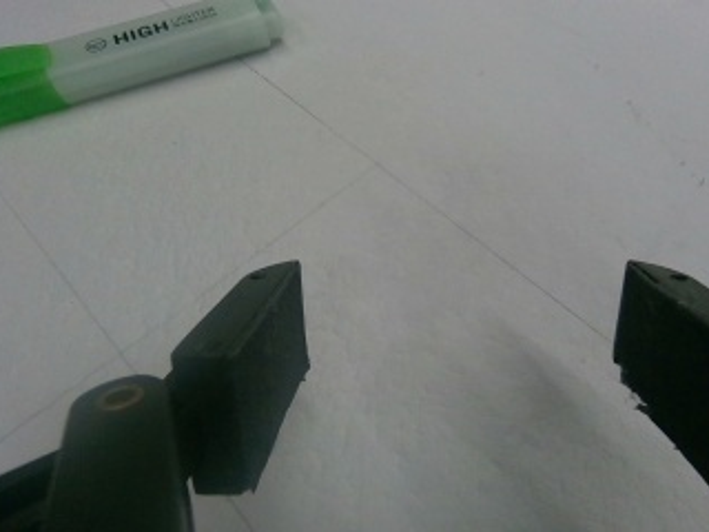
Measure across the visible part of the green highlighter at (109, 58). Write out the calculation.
Physical span ≈ 2.2 cm
Opposite edges: (101, 30), (118, 89)
Span in the image = √((118 − 101)² + (89 − 30)²) = 61 px
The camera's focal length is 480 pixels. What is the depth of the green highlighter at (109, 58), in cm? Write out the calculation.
Depth = focal length × physical span / span in the image = 480 × 2.2 / 61 = 17.3 cm
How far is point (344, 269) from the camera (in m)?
0.141
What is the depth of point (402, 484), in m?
0.113
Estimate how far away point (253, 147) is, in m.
0.164
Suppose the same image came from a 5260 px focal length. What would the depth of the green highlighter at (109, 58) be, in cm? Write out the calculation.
Depth = focal length × physical span / span in the image = 5260 × 2.2 / 61 = 189.7 cm
